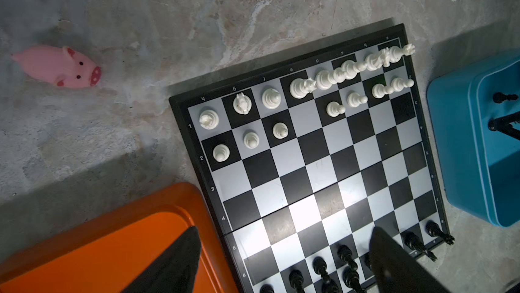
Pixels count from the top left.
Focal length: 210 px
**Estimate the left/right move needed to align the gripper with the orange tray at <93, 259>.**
14.1 cm left

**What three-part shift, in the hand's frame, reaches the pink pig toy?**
18.4 cm left, 4.8 cm up, 11.0 cm forward

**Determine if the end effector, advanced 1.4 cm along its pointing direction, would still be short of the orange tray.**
yes

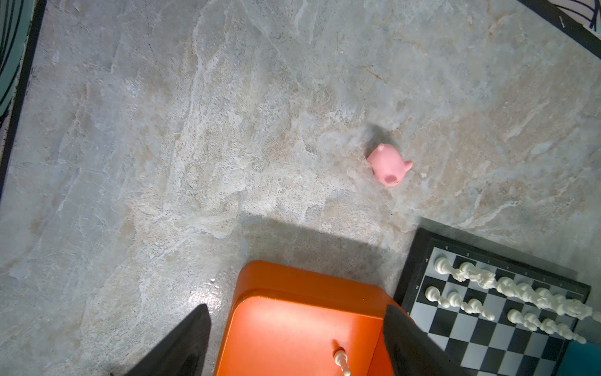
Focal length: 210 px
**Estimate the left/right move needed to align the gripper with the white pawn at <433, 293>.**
16.0 cm right

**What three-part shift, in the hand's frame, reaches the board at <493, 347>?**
26.1 cm right, 20.5 cm down, 9.8 cm forward

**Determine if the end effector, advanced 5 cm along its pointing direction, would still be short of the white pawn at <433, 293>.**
yes

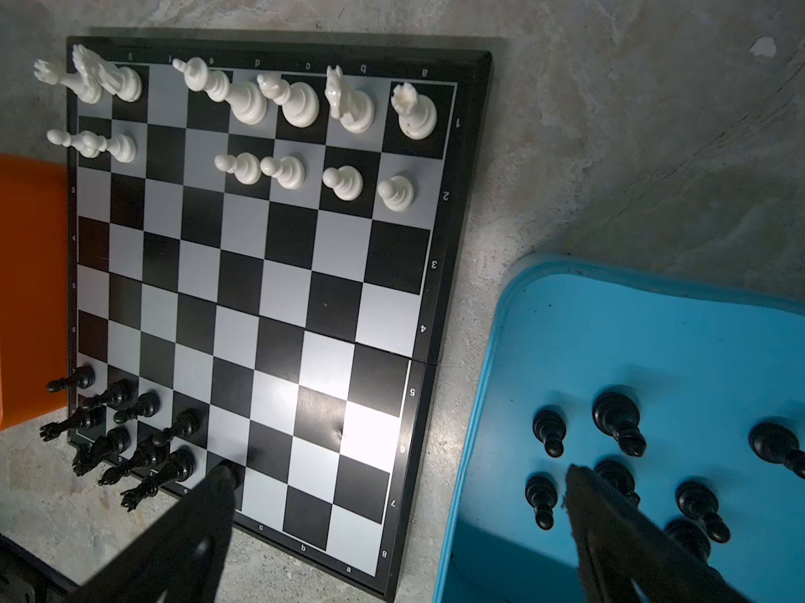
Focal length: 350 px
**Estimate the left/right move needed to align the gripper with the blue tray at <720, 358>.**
14.5 cm right

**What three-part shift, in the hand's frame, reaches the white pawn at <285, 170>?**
5.5 cm left, 5.7 cm up, 12.7 cm forward

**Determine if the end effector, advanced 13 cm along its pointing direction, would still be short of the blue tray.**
no

